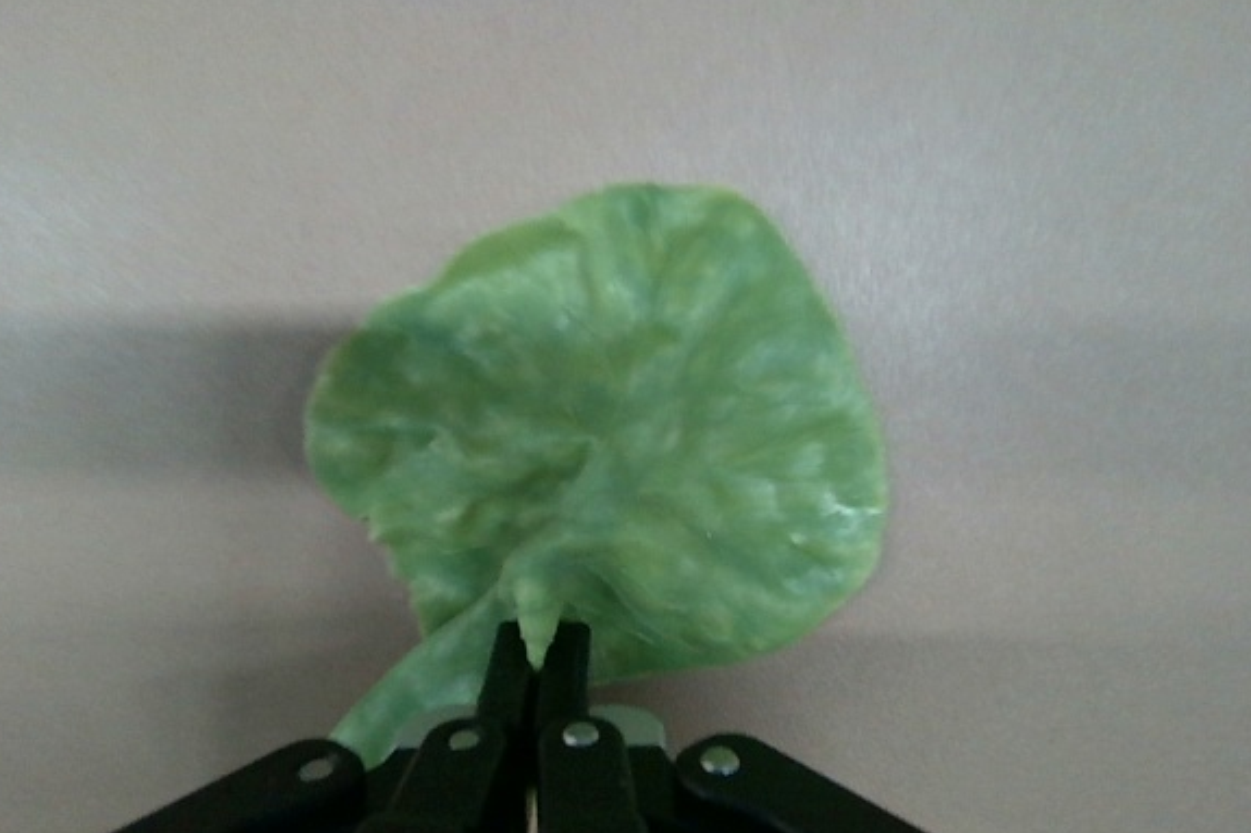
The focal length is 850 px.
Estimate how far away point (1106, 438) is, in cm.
16.1
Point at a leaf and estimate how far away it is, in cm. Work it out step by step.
Pixel: (610, 431)
Edges: (351, 513), (856, 373)
Apparent size = √((856 - 351)² + (513 - 373)²) = 524 px
Physical size ≈ 9.7 cm
Depth = focal length · physical size / apparent size = 850 · 9.7 / 524 = 15.7 cm
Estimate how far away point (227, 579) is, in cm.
16.6
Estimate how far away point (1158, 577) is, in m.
0.162
